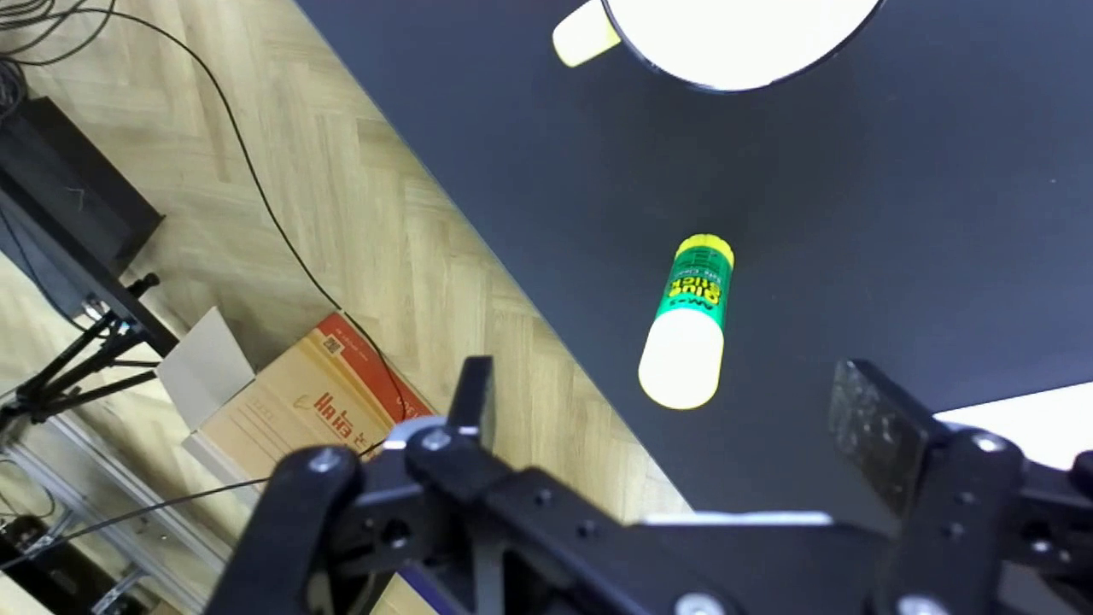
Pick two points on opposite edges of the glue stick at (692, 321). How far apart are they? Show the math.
Actual span: about 2.8 cm
Opposite edges: (656, 314), (723, 328)
Span in pixels = sqrt((723 - 656)^2 + (328 - 314)^2) = 68 px
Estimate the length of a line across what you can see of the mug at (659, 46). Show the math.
Actual span: about 10.1 cm
Opposite edges: (554, 46), (840, 46)
Span in pixels = 840 - 554 = 286 px
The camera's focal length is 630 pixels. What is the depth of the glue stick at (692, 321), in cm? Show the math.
Depth = focal length * actual span / span in pixels = 630 * 2.8 / 68 = 25.9 cm
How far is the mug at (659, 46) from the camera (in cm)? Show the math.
Depth = focal length * actual span / span in pixels = 630 * 10.1 / 286 = 22.2 cm
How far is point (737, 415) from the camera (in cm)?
37.5
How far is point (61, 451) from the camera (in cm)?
205.3
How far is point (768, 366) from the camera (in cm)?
35.3
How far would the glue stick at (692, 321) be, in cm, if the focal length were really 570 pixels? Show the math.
Depth = focal length * actual span / span in pixels = 570 * 2.8 / 68 = 23.5 cm
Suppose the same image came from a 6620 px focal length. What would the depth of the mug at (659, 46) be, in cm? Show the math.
Depth = focal length * actual span / span in pixels = 6620 * 10.1 / 286 = 233.8 cm
